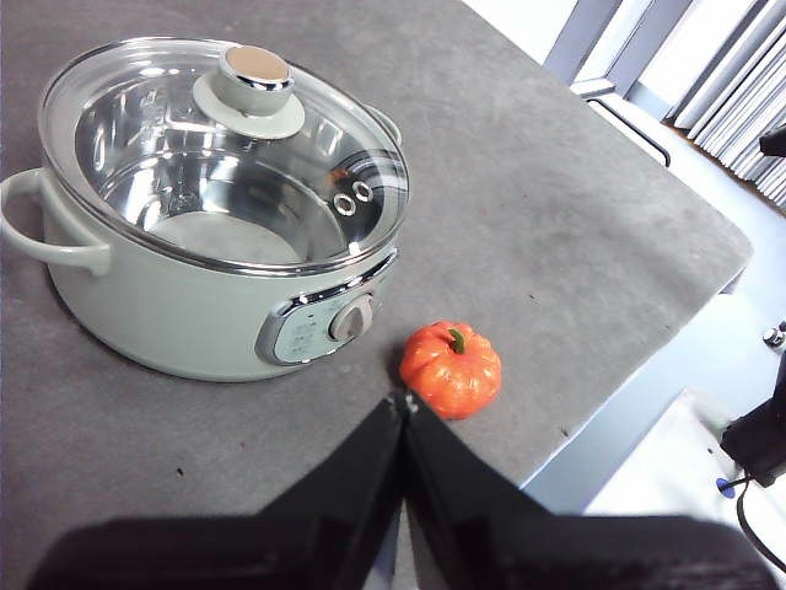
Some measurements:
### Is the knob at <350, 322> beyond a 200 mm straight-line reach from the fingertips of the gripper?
yes

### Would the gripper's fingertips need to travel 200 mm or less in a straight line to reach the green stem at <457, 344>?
no

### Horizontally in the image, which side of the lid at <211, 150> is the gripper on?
right

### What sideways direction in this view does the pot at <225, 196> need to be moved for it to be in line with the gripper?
right

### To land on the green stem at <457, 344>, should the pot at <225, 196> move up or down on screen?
down

